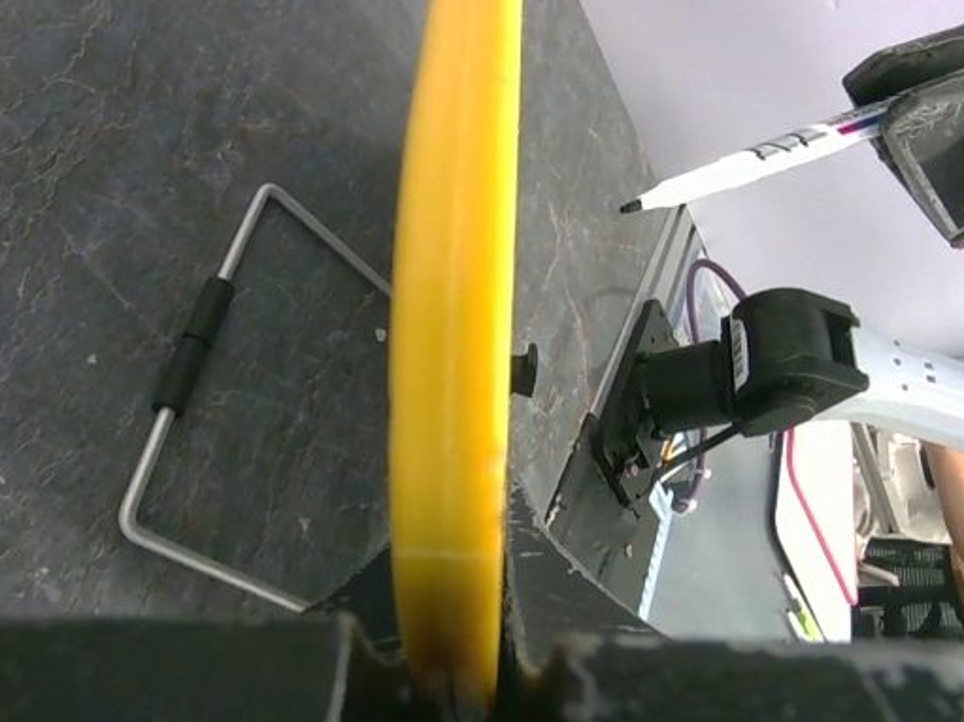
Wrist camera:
* **the marker @ <810, 144> distance (gripper tips):** 15.9 cm
* **the yellow strip @ <453, 259> distance (gripper tips):** 9.8 cm
